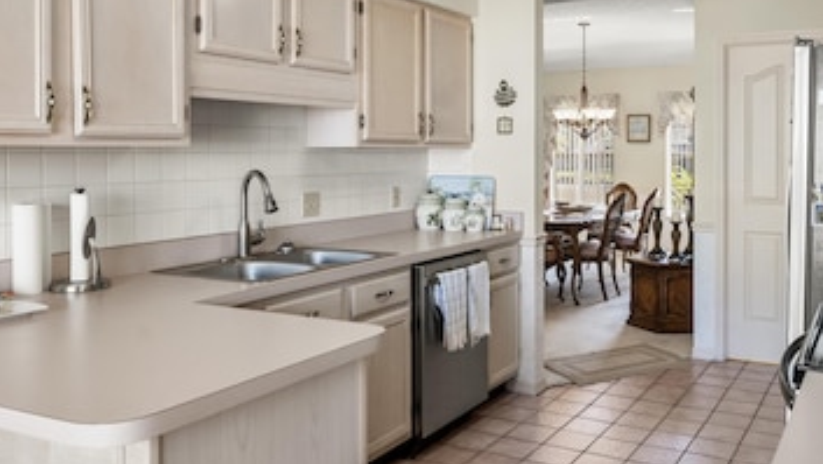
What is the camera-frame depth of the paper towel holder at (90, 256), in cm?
231.4
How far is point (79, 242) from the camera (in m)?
2.293
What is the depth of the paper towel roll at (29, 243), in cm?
220.7
